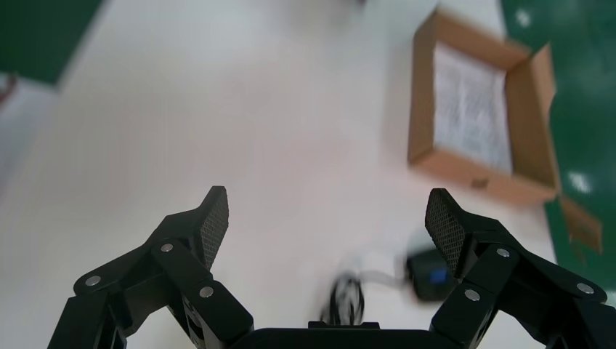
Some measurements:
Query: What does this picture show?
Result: A black two-fingered gripper is held above a white table with an open cardboard box, a bundled dark cable and a small black object on it.
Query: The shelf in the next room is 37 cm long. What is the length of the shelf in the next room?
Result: The shelf in the next room is 37 cm long.
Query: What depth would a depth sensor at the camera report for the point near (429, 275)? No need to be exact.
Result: Roughly 32 cm.
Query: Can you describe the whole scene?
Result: A blurry white tabletop fills most of the view, with green areas visible beyond it at the upper corners. An open cardboard box sits at the upper right, while a bundled dark cable and a black object with a blue patch lie near the bottom. The two black fingers of a gripper reach in from the lower edge.
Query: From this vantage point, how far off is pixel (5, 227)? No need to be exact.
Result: Roughly 25 cm.
